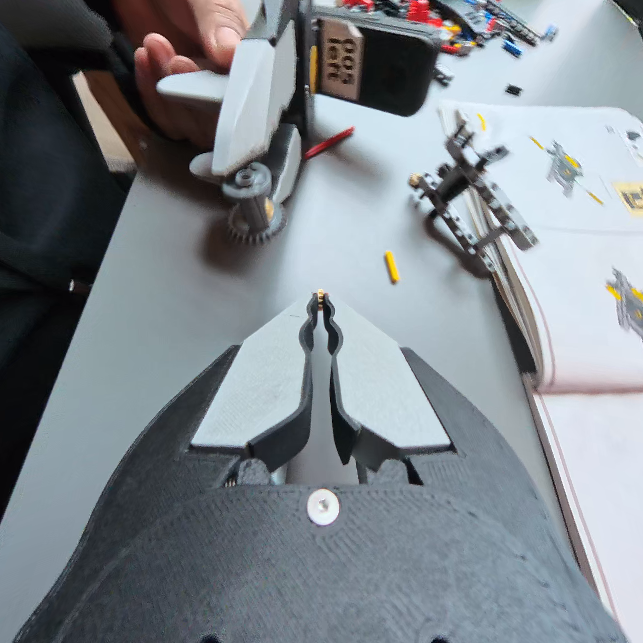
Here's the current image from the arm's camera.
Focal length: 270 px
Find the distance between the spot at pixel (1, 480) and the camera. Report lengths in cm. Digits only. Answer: 14
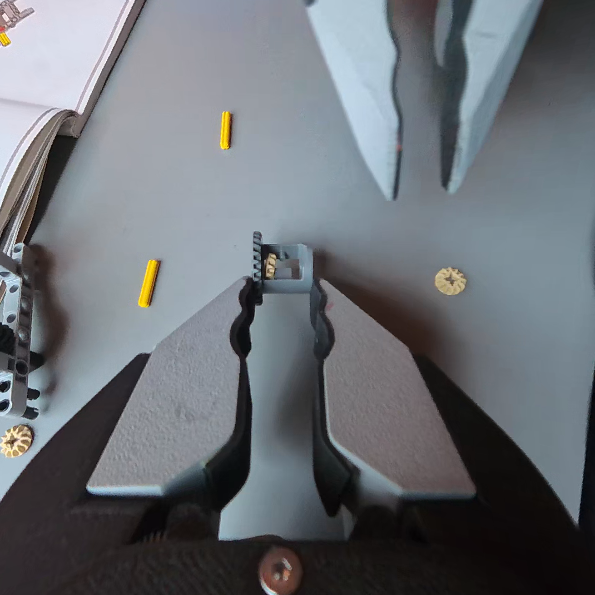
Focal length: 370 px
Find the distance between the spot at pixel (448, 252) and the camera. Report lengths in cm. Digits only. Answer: 17
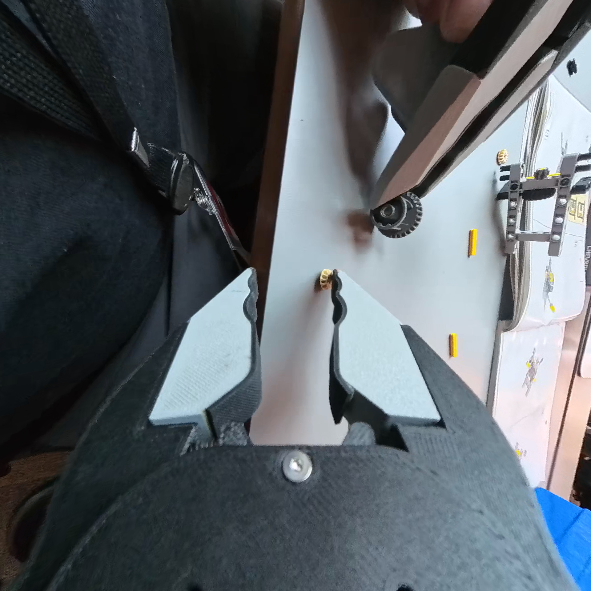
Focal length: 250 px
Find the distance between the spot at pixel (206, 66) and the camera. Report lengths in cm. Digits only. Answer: 13
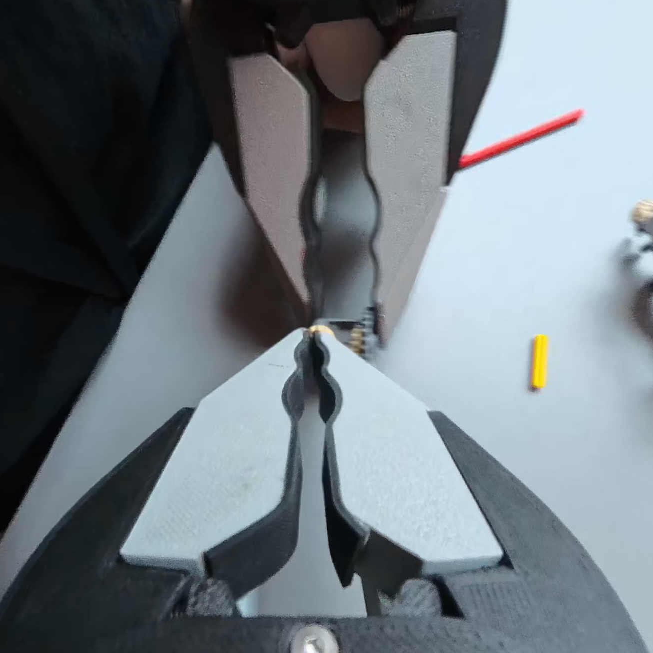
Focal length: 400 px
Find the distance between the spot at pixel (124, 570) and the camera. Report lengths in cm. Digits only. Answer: 6
